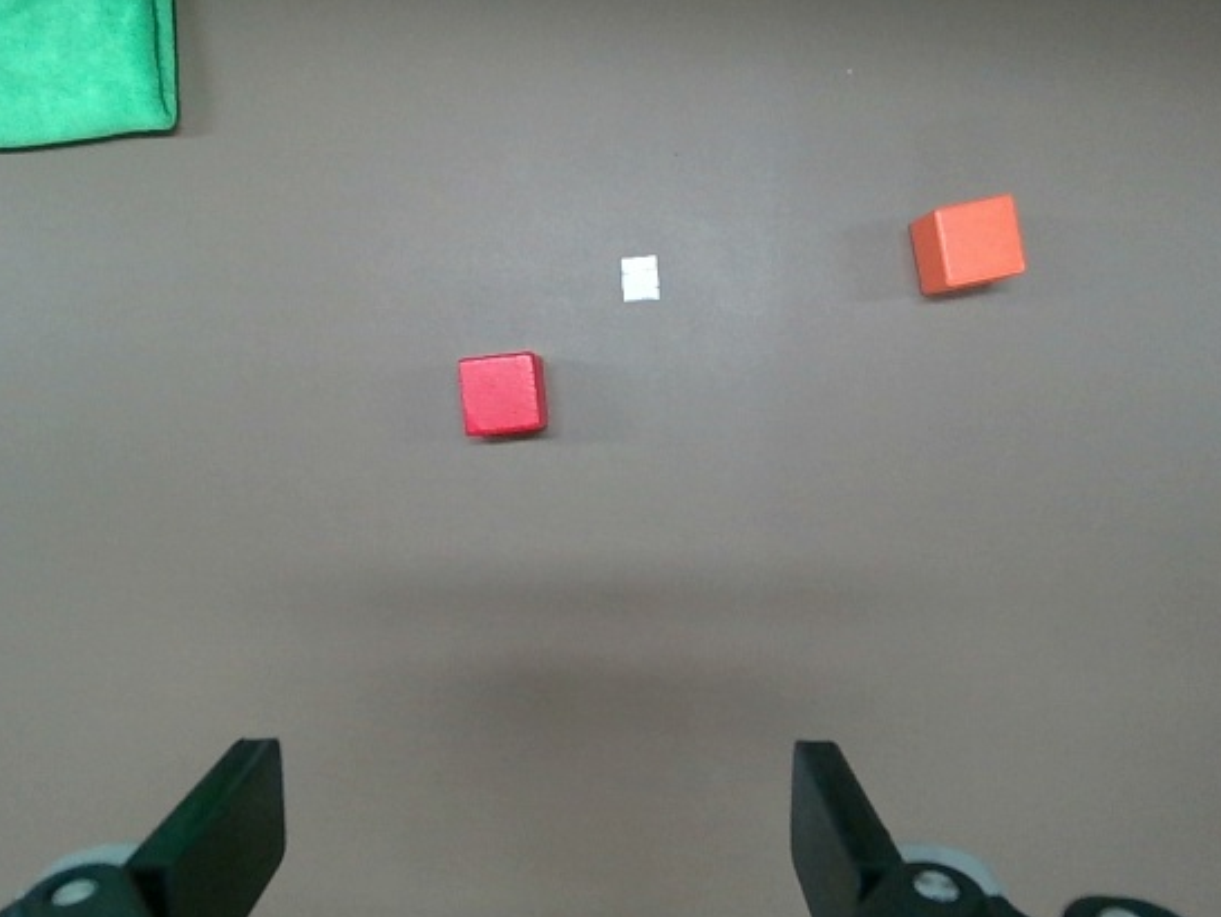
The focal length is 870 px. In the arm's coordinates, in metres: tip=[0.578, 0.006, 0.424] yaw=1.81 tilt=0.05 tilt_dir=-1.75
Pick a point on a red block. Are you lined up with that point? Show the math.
Red block: at (502, 385)
Spot straight below the gripper: (612, 483)
Gap right in the image ~ -0.067 m
Gap up in the image ~ 0.068 m
Image right, in the arm's axes = (cos(yaw), sin(yaw)) = (cos(1.81), sin(1.81)) = (-0.237, 0.972)
Image up, in the arm's axes = (-sin(yaw), cos(yaw)) = (-0.972, -0.237)
Move = gap right * image right + gap up * image up = -0.067 * (-0.237, 0.972) + 0.068 * (-0.972, -0.237) = (-0.050, -0.081) m
New position = tip + move = (0.578, 0.006) + (-0.050, -0.081) = (0.528, -0.075) m
Distance to move = sqrt((-0.050)**2 + (-0.081)**2) = 0.095 m
Lined up (within 0.02 m)? 0.095 >= 0.02, so no
